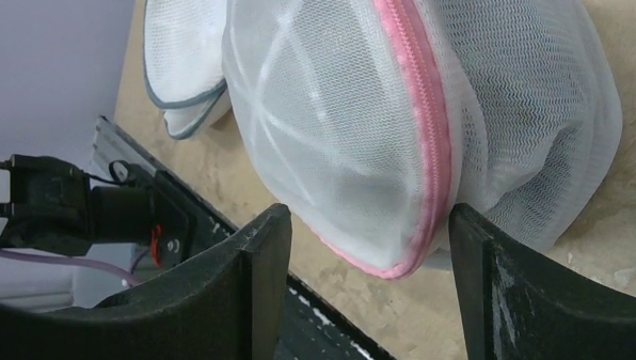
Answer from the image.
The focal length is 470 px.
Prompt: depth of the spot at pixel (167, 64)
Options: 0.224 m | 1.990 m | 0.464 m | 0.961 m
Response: 0.464 m

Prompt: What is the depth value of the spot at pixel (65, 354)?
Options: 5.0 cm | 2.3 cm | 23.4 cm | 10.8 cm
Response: 5.0 cm

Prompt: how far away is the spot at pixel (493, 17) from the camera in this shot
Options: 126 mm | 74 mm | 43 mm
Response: 126 mm

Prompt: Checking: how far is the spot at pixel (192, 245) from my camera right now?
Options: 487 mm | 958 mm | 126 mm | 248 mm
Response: 487 mm

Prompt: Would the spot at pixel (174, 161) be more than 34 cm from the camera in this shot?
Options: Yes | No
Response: Yes

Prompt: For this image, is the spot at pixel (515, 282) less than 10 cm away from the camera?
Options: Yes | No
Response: Yes

